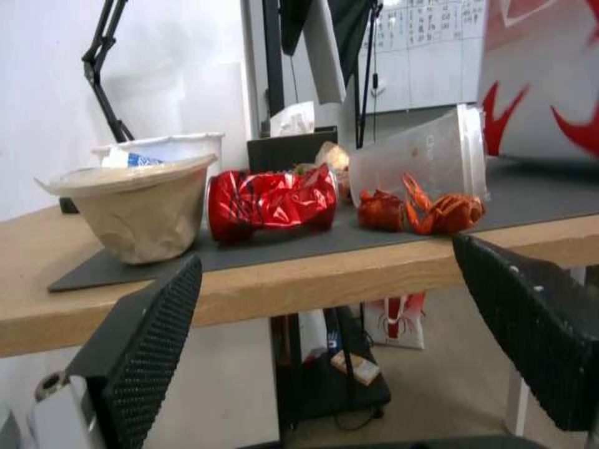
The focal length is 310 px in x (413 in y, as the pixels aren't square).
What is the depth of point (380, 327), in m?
1.507
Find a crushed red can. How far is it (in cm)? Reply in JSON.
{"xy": [248, 203], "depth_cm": 31.4}
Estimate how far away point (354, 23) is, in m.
1.404
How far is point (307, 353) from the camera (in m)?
1.229
